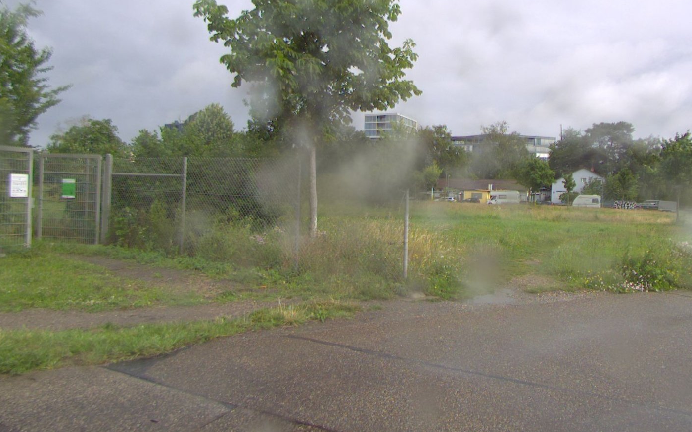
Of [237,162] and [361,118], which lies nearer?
[361,118]

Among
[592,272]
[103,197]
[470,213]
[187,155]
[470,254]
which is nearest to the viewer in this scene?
[592,272]

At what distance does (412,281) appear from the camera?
7320 mm

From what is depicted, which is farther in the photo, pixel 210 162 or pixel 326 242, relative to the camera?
pixel 210 162

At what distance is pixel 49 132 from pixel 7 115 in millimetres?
2557

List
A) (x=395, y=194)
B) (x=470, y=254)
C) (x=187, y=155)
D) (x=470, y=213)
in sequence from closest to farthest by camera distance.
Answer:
1. (x=395, y=194)
2. (x=470, y=254)
3. (x=187, y=155)
4. (x=470, y=213)

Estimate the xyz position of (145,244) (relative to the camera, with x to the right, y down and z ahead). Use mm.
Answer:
(-4104, 550, 10181)

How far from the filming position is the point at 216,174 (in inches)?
448

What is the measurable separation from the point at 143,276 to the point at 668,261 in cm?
957

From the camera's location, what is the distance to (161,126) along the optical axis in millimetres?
13616

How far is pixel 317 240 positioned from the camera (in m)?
9.08

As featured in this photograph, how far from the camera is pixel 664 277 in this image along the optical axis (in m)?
9.17

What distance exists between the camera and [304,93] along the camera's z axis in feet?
31.6

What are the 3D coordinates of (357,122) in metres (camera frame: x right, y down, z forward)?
(0.19, -1.41, 7.58)

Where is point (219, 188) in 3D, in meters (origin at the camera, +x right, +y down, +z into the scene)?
(-2.93, -0.63, 11.39)

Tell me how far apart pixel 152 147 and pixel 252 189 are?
2.99 meters

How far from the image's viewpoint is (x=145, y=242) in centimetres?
1017

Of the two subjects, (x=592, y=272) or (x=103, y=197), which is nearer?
(x=592, y=272)

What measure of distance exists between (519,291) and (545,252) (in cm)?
487

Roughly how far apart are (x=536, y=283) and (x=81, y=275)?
7323mm

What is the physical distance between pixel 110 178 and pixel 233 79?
516 cm

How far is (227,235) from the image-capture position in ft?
30.9

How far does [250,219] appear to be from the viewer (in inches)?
443
